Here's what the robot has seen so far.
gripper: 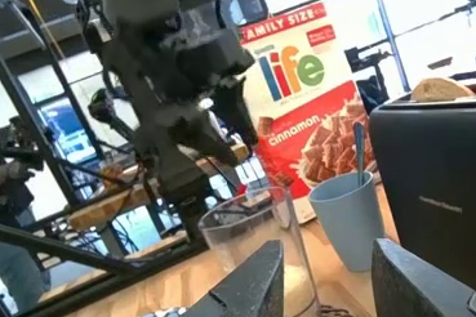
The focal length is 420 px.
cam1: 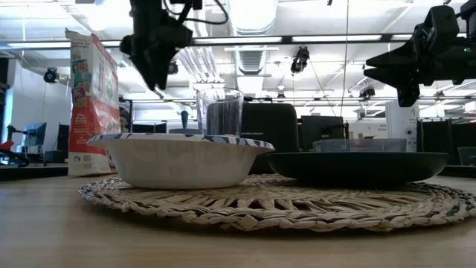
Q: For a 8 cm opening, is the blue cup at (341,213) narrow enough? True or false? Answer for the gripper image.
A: True
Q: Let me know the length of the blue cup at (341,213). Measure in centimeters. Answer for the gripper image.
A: 11.8
